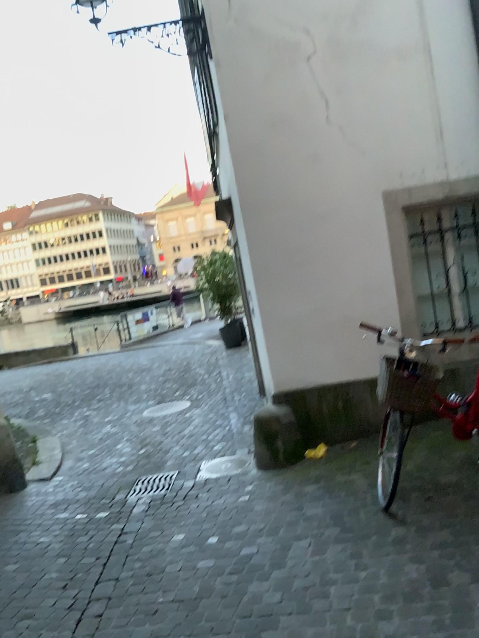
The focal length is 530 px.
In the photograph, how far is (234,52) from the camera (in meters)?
4.48

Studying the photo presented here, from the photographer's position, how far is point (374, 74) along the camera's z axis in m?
4.45

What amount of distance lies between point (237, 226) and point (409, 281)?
1.59 meters

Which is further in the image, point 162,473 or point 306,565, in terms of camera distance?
point 162,473

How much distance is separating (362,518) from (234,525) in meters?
0.83

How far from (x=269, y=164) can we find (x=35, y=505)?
139 inches

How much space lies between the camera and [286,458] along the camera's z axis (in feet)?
14.7

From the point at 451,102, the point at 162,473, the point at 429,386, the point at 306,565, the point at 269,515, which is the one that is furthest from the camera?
the point at 162,473

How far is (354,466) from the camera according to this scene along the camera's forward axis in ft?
13.5

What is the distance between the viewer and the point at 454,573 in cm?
244

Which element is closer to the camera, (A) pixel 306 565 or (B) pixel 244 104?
(A) pixel 306 565

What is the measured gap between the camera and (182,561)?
10.3 ft

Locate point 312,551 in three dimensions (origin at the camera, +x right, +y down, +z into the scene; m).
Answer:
(0.40, 1.30, 2.90)

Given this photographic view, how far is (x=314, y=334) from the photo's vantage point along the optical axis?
15.5 feet

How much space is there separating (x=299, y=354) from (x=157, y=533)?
1.94m

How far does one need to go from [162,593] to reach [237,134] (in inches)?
138

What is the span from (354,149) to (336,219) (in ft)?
1.97

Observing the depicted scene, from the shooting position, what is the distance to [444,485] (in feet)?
10.9

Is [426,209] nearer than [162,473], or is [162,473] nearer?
[426,209]

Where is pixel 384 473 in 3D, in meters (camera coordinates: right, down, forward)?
(0.83, 0.92, 3.03)

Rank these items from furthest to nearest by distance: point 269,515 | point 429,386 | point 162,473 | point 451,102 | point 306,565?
point 162,473, point 451,102, point 269,515, point 429,386, point 306,565

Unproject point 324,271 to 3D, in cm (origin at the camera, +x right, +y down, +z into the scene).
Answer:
(75, -35, 465)

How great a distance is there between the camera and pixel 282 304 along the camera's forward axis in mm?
4699
